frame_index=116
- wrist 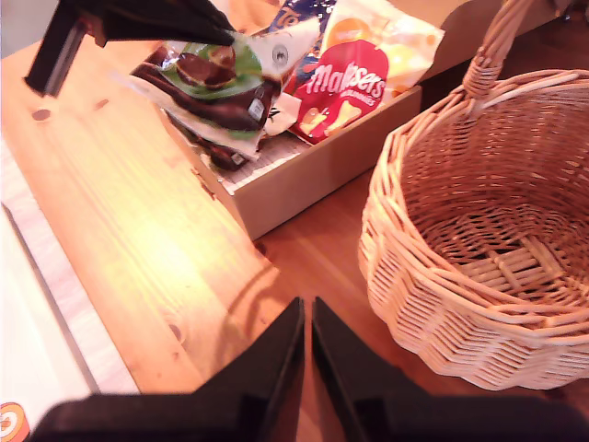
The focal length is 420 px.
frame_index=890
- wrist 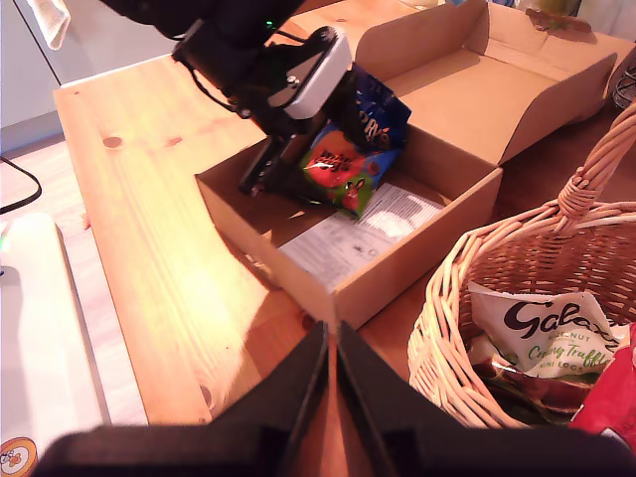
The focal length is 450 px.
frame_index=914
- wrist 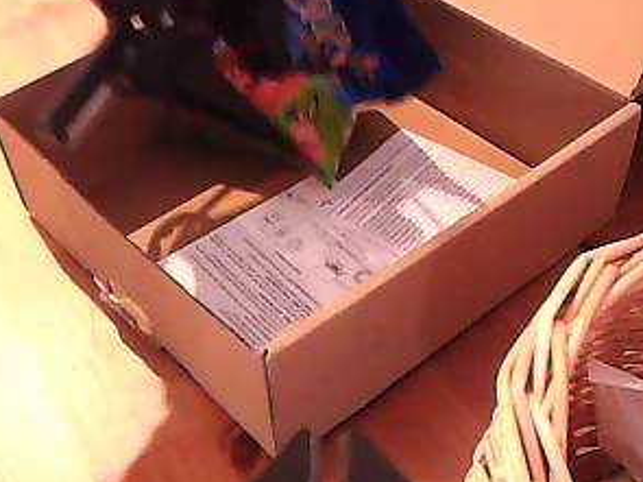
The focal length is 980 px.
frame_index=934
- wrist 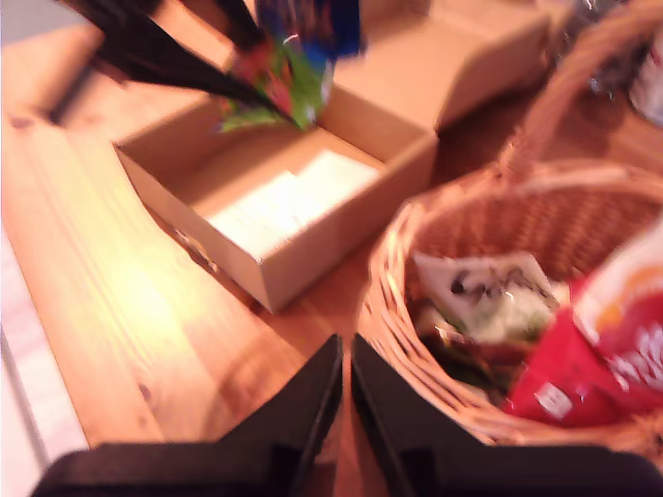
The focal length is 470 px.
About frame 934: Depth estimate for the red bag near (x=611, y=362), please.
0.202 m.

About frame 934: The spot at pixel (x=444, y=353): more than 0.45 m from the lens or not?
Nope.

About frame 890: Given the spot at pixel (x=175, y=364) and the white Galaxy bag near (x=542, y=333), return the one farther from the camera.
The spot at pixel (x=175, y=364).

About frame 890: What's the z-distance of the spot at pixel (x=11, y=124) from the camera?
1.582 m.

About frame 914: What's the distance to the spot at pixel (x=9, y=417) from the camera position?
0.400 m.

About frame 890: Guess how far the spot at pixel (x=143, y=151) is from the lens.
0.582 m.

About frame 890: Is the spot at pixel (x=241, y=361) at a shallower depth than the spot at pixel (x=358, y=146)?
Yep.

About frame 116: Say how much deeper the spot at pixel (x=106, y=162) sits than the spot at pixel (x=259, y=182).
0.144 m.

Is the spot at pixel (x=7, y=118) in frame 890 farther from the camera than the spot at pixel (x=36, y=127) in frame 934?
Yep.

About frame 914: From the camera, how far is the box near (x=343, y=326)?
0.334 m.

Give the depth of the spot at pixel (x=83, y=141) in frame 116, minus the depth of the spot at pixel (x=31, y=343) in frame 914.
0.087 m.

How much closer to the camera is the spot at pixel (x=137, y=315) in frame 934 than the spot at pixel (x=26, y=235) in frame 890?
0.097 m.

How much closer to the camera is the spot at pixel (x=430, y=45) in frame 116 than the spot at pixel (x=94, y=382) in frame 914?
0.058 m.

